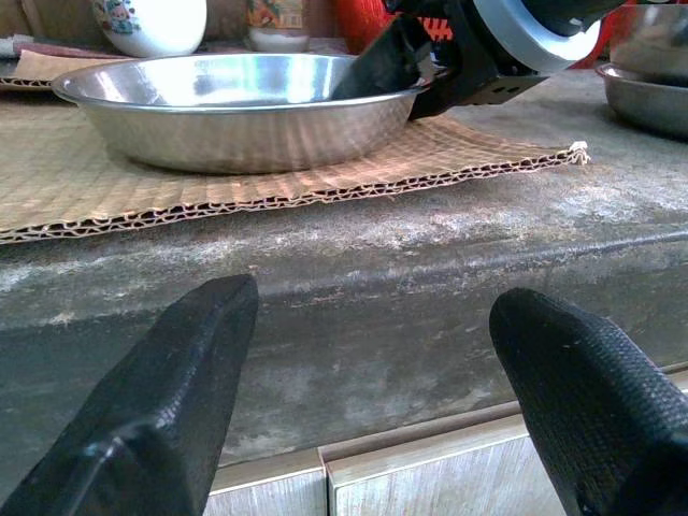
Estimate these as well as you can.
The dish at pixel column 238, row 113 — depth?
14 cm
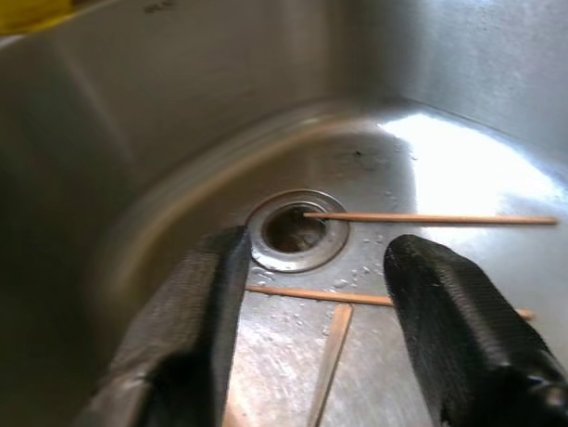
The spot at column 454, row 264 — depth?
8 cm
